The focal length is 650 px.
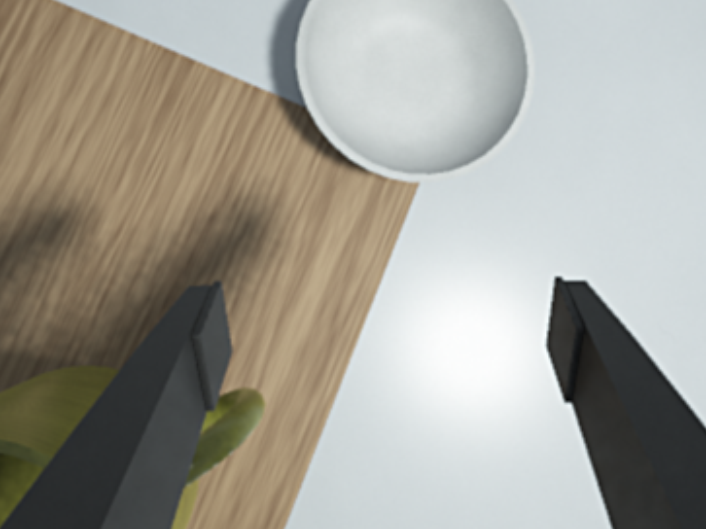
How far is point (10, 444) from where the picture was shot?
165mm

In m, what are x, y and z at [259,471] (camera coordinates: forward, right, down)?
(0.275, -0.037, 0.083)

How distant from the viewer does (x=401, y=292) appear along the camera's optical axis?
281mm

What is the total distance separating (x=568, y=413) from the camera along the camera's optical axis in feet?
0.945

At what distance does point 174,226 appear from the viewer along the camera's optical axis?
0.271 meters

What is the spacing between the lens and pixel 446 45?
278mm

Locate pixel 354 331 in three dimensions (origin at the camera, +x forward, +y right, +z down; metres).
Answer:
(0.278, 0.002, 0.028)

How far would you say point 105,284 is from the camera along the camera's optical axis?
0.881 feet

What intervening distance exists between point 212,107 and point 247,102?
0.57 inches

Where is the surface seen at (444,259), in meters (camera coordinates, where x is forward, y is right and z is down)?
(0.283, 0.041, -0.002)

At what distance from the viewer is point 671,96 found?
29.3 centimetres

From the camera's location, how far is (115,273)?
26.9cm

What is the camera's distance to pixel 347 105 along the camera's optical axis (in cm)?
27.0
